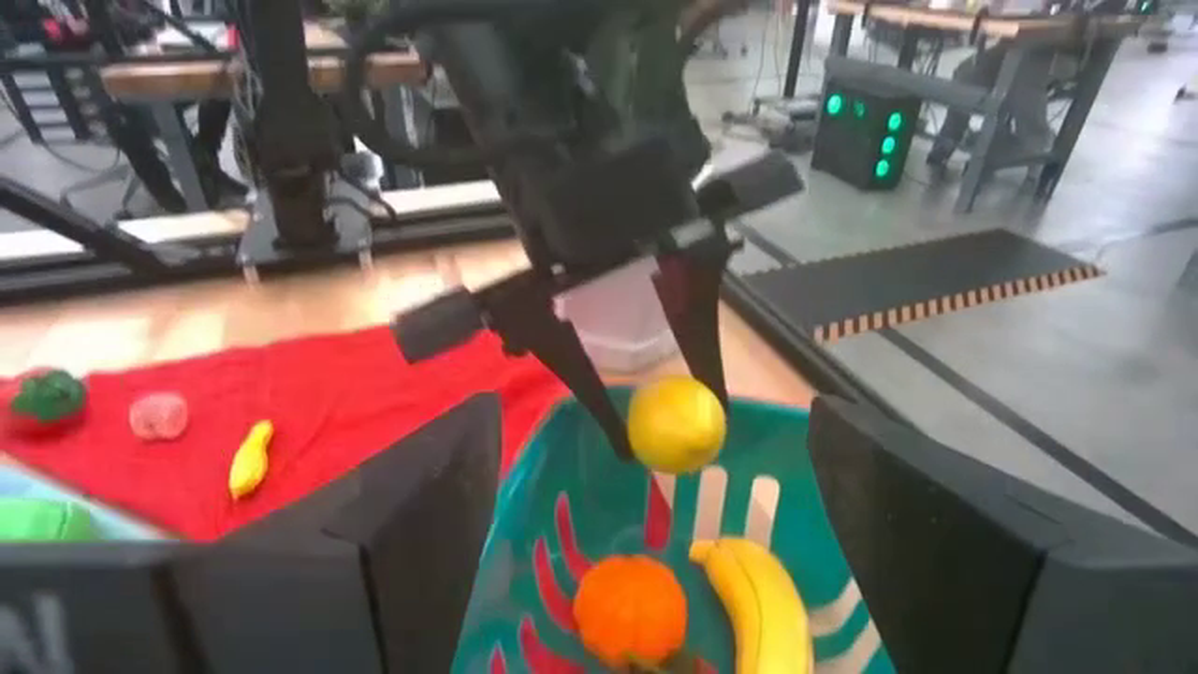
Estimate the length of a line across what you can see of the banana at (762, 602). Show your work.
Real span ≈ 3.2 cm
Edges: (730, 616), (796, 589)
Span in the image = √((796 − 730)² + (616 − 589)²) = 71 px
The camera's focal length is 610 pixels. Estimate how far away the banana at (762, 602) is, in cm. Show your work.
Distance from the camera = focal length × real span ÷ span in the image = 610 × 3.2 ÷ 71 = 27.5 cm
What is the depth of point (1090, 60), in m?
2.85
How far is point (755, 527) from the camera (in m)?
0.33
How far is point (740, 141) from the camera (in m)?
3.75
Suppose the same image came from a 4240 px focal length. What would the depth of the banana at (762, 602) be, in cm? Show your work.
Distance from the camera = focal length × real span ÷ span in the image = 4240 × 3.2 ÷ 71 = 191.1 cm
